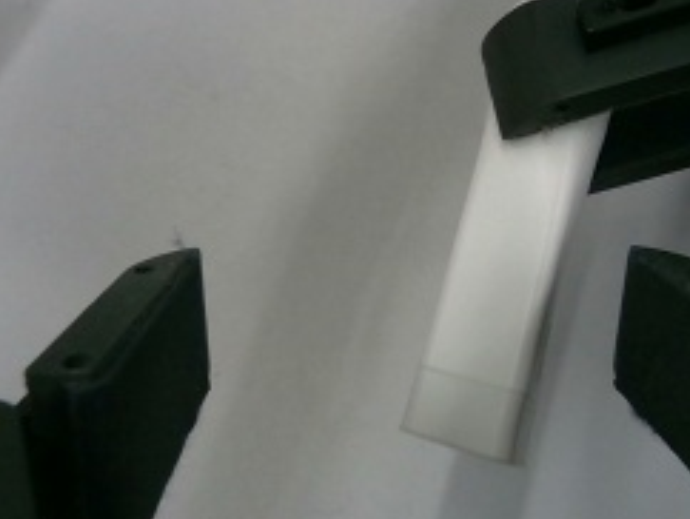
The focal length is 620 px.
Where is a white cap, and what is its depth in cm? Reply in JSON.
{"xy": [494, 283], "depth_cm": 11.2}
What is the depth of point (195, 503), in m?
0.169
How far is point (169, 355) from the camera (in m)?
0.084
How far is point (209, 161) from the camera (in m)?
0.202
